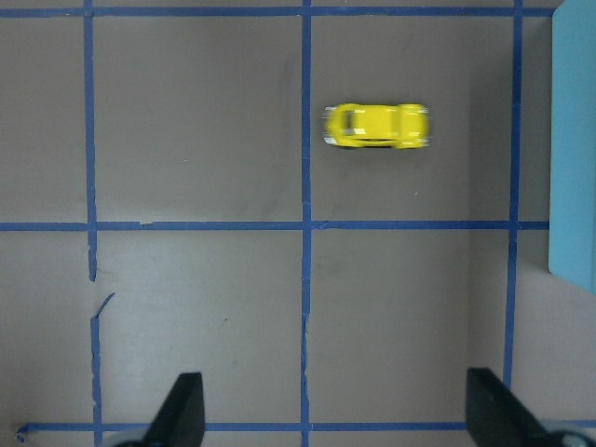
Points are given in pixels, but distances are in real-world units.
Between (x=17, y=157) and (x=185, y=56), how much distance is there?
0.22 meters

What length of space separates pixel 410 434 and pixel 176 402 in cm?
47.0

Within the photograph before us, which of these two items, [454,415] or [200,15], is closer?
[200,15]

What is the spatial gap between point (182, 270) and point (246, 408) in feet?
0.59

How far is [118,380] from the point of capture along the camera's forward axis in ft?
1.66

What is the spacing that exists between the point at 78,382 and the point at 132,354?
73 mm

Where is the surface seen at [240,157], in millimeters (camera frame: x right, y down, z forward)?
(-72, -72, 490)

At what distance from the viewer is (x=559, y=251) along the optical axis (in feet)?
1.58

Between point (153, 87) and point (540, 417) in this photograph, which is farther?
point (540, 417)

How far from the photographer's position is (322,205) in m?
0.49

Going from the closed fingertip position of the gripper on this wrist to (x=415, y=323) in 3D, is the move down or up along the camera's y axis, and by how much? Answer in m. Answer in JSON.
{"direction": "down", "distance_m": 0.061}

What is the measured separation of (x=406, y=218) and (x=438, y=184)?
0.173 feet

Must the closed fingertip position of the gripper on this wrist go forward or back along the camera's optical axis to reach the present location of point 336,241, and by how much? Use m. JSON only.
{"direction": "forward", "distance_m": 0.338}

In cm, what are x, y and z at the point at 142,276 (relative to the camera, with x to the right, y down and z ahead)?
(-18.6, 6.4, 49.8)

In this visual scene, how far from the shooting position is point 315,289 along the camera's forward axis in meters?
0.50

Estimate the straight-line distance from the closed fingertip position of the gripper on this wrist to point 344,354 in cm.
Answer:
36.3

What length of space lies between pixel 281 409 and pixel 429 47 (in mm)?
453

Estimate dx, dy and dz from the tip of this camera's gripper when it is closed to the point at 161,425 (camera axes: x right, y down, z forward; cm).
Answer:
(-4.8, -0.7, -4.8)

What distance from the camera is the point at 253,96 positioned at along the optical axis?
485 mm

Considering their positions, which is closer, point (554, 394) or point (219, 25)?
point (219, 25)

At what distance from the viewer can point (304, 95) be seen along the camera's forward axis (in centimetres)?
48.6

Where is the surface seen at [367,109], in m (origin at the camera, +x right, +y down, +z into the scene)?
(0.069, -0.121, 0.469)

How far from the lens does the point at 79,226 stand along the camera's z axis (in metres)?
0.49

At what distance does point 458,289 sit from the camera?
50.3 cm

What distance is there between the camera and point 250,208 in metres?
0.49
